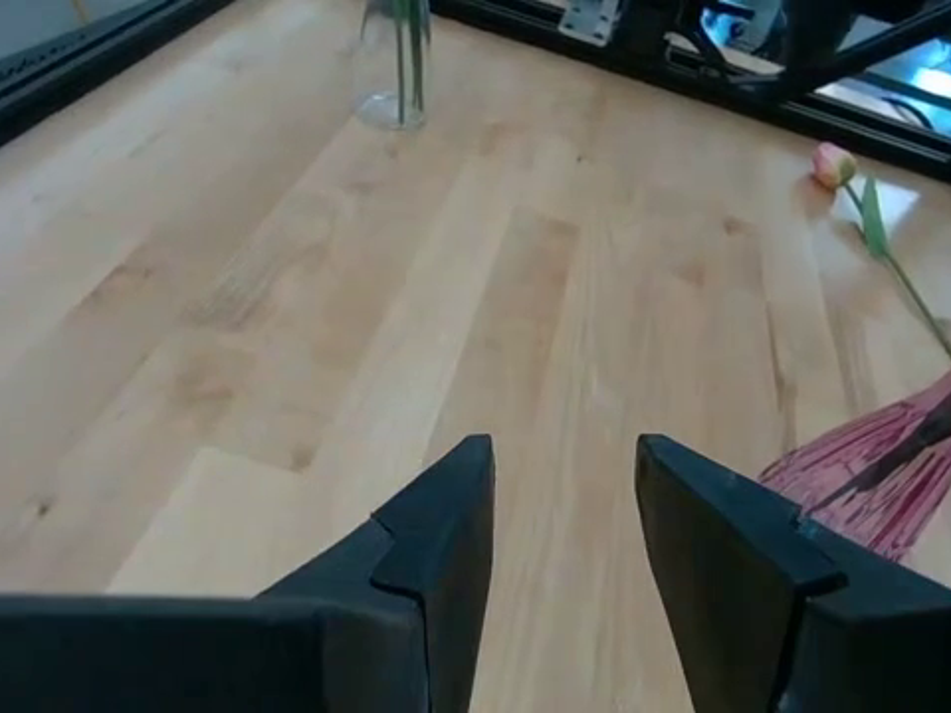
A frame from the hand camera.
Please estimate the fingertips' distance from the pink vase @ column 868, row 478. (Unit: millimetres) Roughly is fine. Just the number.
216
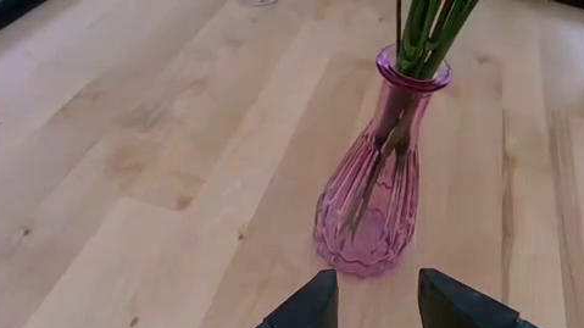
Please estimate the fingertips' distance from the pink vase @ column 367, row 203. (Unit: millimetres) Roughly is fine. Just the number.
127
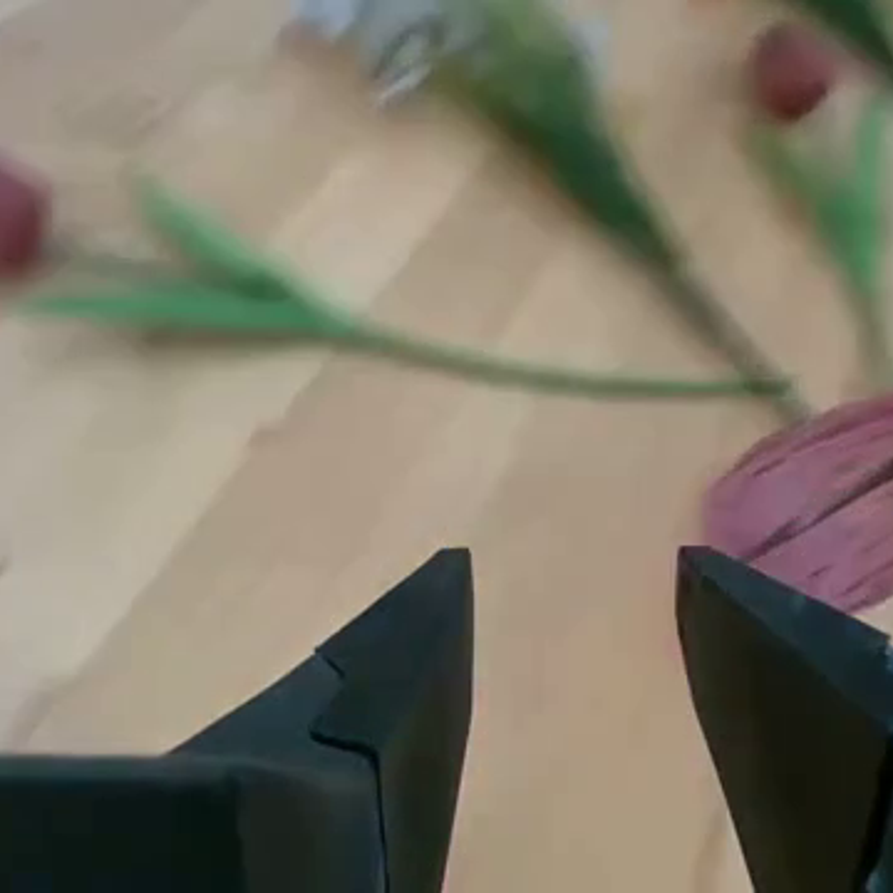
Please estimate the fingertips' distance from the pink vase @ column 782, row 475. (Unit: millimetres) Roughly is fine. Just the number.
211
